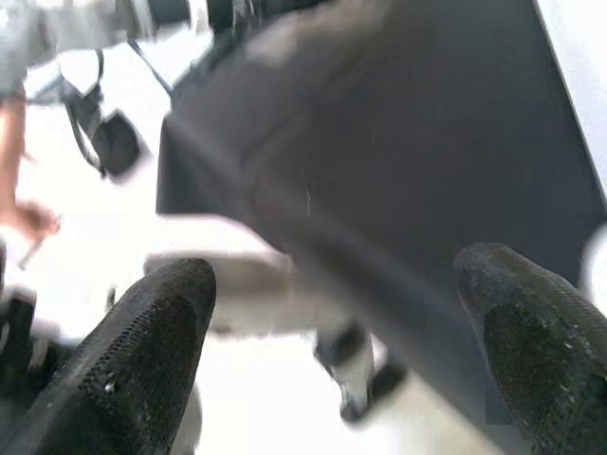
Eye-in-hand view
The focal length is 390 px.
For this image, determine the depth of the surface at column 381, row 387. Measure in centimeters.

83.3 cm

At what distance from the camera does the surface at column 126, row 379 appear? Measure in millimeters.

61 mm

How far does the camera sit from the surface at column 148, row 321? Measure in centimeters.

6.9 cm

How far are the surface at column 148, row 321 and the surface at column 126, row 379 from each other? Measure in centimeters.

1.1 cm

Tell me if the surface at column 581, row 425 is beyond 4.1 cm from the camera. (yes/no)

Yes

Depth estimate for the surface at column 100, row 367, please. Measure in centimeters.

6.0 cm

